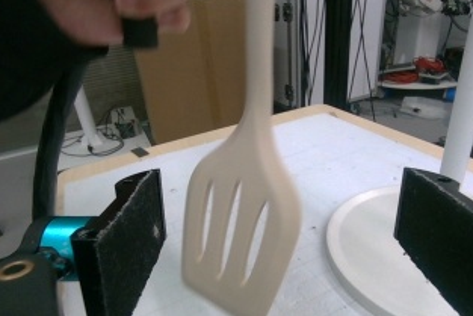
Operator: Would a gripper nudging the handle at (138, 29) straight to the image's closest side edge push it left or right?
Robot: Left
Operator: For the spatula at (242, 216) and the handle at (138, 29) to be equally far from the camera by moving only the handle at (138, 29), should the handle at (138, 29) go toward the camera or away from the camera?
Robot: Toward the camera
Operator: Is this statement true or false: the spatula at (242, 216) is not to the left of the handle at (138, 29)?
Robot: True
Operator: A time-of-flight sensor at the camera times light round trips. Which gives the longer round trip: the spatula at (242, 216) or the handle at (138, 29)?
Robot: The handle
